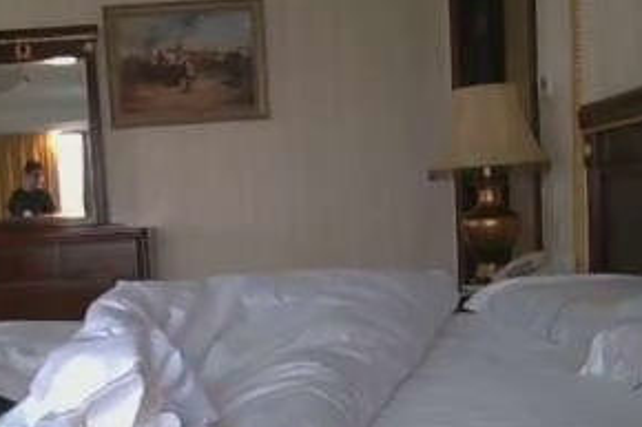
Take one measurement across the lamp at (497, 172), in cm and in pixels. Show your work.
Actual size ≈ 57.6 cm
Endpoints: (473, 86), (516, 240)
Apparent size = sqrt((516 - 473)^2 + (240 - 86)^2) = 160 px
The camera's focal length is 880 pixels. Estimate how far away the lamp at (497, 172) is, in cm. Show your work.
Distance from the camera = focal length * actual size / apparent size = 880 * 57.6 / 160 = 316.8 cm
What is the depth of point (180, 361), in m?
0.900
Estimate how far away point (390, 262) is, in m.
4.542
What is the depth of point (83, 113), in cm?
439.0
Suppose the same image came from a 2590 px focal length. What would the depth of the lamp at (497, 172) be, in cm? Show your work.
Distance from the camera = focal length * actual size / apparent size = 2590 * 57.6 / 160 = 932.4 cm
